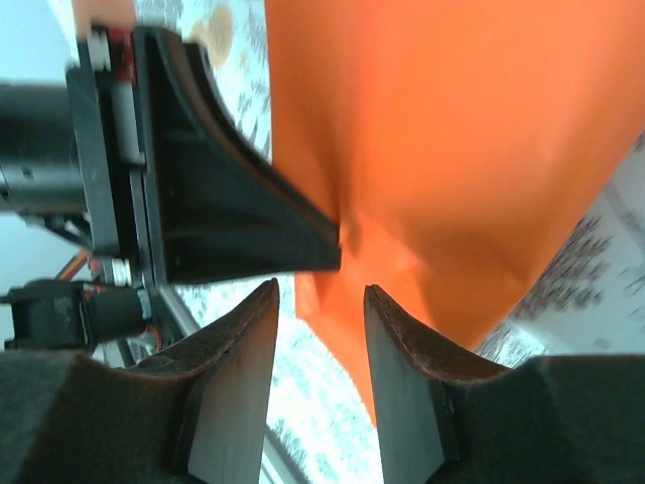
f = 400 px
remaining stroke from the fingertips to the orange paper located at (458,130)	4.8 centimeters
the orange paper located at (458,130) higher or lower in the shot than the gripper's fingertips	higher
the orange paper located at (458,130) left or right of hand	right
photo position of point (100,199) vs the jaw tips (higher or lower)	higher
